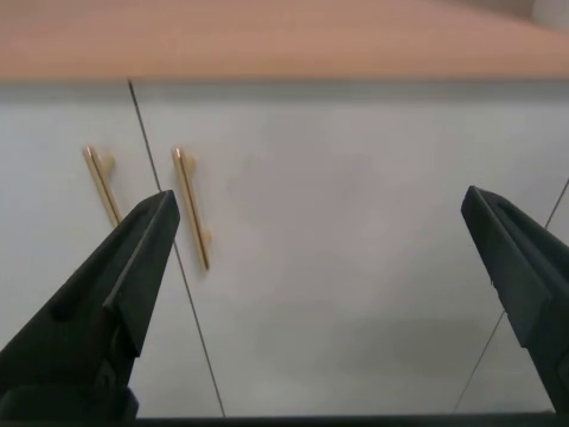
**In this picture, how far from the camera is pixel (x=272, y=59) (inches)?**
Maybe 11.3 inches.

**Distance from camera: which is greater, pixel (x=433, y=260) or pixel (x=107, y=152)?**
I'd go with pixel (x=433, y=260).

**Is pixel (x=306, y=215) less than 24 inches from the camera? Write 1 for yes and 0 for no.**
1

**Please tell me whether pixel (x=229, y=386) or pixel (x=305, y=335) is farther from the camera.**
Looks like pixel (x=229, y=386).

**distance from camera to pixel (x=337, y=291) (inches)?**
Its depth is about 18.4 inches.

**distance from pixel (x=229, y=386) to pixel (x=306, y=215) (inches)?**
15.5 inches

